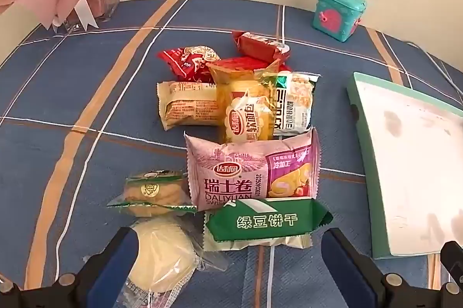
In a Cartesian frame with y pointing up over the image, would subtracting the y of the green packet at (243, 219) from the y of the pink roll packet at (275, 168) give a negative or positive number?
Positive
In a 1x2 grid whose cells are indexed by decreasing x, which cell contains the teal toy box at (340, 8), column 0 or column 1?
Column 0
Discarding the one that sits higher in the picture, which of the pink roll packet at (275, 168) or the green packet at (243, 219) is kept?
The green packet
